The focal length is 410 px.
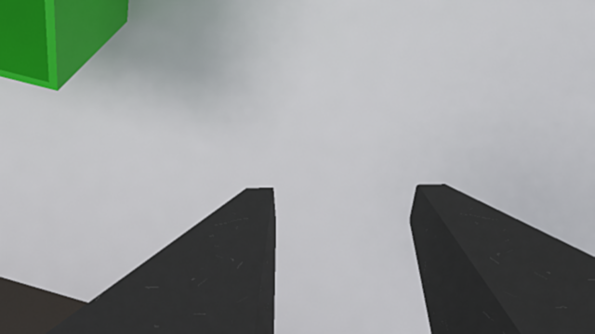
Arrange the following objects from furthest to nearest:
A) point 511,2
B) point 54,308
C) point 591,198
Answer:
1. point 54,308
2. point 591,198
3. point 511,2

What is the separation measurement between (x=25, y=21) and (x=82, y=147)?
112 mm

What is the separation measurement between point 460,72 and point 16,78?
0.237m

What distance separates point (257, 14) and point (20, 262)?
1.018ft

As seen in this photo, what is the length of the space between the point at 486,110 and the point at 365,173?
0.307ft

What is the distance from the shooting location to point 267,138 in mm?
286

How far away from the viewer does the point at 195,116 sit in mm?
275

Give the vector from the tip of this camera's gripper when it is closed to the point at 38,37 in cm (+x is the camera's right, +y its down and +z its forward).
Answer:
(-13.0, -6.8, 9.2)

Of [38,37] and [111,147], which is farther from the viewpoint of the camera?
[111,147]

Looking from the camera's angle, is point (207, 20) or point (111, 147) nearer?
point (207, 20)

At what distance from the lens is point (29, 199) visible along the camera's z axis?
1.043 ft

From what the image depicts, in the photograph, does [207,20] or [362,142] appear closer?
[207,20]

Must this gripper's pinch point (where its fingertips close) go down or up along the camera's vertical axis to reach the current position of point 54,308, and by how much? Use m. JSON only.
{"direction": "down", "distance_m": 0.180}

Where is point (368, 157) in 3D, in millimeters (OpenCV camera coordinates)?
(52, -7, 297)

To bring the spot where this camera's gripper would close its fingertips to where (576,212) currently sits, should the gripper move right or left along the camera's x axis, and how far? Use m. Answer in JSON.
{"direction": "right", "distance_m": 0.219}

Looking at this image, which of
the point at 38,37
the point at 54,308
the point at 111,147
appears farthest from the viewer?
the point at 54,308

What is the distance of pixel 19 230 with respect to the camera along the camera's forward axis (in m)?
0.338

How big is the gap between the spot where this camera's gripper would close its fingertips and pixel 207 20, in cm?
18.1

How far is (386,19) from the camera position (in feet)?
0.778

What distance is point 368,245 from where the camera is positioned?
35.5cm

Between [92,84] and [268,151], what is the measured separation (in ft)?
0.401

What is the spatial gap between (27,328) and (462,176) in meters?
0.541

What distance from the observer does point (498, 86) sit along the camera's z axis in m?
0.264

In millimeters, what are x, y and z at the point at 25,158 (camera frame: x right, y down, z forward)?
(-197, -6, 294)

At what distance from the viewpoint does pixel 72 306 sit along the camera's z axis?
555mm

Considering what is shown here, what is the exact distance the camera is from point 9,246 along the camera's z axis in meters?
0.349

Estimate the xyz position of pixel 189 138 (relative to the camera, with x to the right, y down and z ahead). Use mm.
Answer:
(-76, -20, 285)
